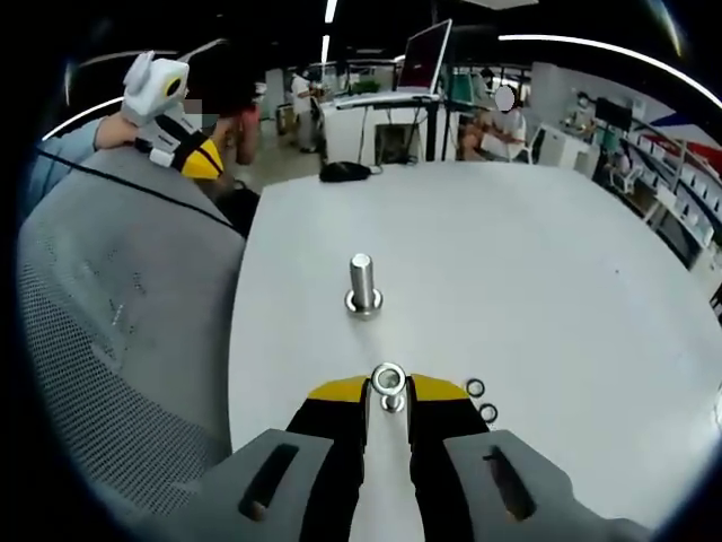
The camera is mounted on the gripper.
<question>Is the point at (290, 183) nearer the camera than the point at (282, 114), or is it the reverse? Reply in plain English.</question>
<answer>Looks like the point at (290, 183).</answer>
<question>Is the point at (533, 111) nearer the camera than the point at (261, 341), or is it the reverse? Reply in plain English.</question>
<answer>Looks like the point at (261, 341).</answer>
<question>Is the point at (349, 296) nearer the camera than the point at (410, 186), or is it the reverse? Reply in plain English.</question>
<answer>Looks like the point at (349, 296).</answer>
<question>What is the distance between the camera and the point at (521, 321)? Reply in plain English.</question>
<answer>That's 0.224 metres.</answer>
<question>how far is it the point at (410, 186) to the point at (261, 341)
Reply in plain English.</question>
<answer>Around 0.393 metres, point to point.</answer>
